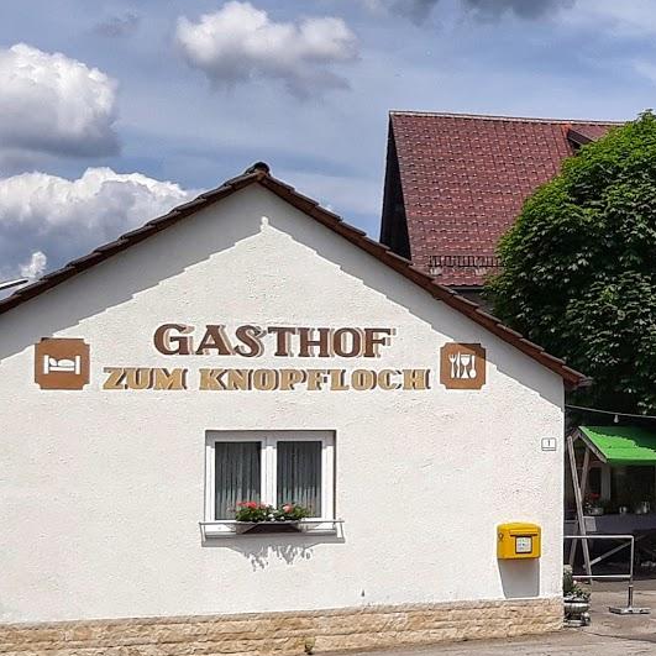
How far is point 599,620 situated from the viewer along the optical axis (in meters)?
21.2

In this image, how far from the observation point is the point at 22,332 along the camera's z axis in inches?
685

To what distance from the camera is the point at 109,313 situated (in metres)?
17.7

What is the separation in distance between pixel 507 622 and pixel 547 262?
41.1 feet

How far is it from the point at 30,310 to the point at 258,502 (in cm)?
341

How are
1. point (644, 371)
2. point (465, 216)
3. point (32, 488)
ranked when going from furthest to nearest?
point (465, 216) → point (644, 371) → point (32, 488)

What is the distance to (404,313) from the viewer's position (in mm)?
18907

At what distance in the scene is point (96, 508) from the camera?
17509 mm

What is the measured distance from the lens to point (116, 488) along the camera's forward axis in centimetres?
1759

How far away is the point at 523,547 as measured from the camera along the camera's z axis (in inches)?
752

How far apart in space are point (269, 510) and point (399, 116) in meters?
22.7

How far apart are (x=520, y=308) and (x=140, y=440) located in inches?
589

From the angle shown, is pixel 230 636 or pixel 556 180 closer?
pixel 230 636

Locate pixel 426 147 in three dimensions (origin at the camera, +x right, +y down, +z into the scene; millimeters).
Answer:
(2424, -4422, 38923)

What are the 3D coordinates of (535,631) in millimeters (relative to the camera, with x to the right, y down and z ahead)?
(2492, 3644, 19320)

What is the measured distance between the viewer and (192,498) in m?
17.9

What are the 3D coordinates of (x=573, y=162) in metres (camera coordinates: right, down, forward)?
(4.81, -3.24, 31.09)

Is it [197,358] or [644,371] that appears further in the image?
[644,371]

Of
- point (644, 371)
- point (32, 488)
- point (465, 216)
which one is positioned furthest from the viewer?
point (465, 216)

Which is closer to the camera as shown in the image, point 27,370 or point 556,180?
point 27,370

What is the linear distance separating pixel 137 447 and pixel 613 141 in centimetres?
1585

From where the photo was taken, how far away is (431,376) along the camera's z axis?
62.2ft

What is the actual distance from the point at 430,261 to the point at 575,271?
5912 mm
